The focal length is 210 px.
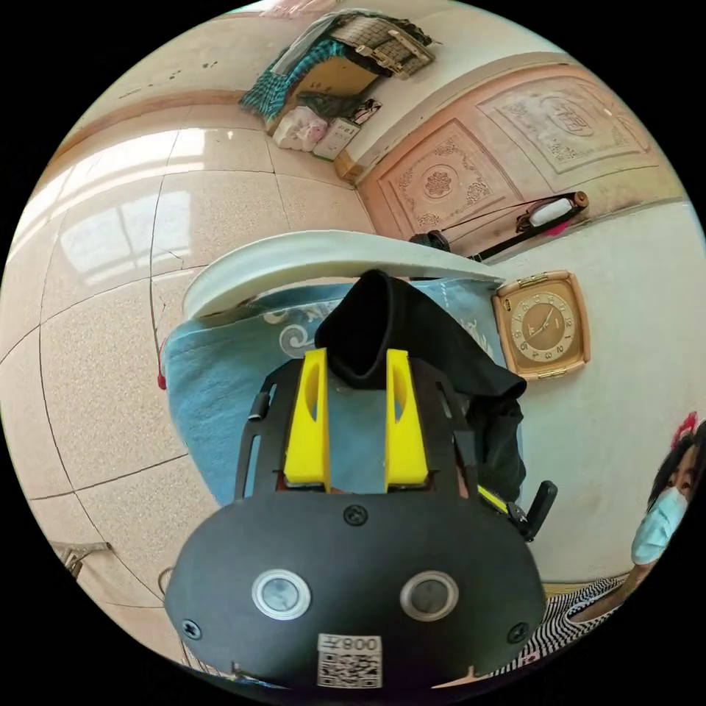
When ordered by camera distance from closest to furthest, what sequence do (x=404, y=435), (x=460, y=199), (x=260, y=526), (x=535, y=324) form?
(x=260, y=526) < (x=404, y=435) < (x=535, y=324) < (x=460, y=199)

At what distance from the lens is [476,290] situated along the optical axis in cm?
56.0

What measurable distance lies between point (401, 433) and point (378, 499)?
2.9cm

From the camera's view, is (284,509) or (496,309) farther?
(496,309)

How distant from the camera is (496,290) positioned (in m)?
0.659

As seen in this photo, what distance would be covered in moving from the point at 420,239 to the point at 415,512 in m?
1.047

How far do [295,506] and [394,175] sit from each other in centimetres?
166.7

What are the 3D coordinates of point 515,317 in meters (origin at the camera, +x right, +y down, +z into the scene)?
(0.621, -0.163, 0.643)

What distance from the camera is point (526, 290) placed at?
591 millimetres

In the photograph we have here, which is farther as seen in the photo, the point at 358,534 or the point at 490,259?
the point at 490,259

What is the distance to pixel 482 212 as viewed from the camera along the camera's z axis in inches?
29.59

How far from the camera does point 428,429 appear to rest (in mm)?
76

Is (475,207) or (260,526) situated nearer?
(260,526)

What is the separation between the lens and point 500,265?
2.345ft

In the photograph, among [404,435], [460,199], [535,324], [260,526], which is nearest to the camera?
[260,526]

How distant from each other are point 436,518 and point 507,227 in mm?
1160

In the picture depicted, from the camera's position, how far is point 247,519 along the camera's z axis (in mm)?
43

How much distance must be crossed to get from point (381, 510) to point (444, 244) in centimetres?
108.1

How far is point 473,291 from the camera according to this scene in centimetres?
54.4

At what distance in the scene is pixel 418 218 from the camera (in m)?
1.047

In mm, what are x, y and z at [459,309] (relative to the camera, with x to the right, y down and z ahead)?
(255, -123, 459)

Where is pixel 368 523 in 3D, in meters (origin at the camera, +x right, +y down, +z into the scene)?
(0.003, 0.044, 0.045)

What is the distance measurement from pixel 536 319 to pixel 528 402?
1.277ft
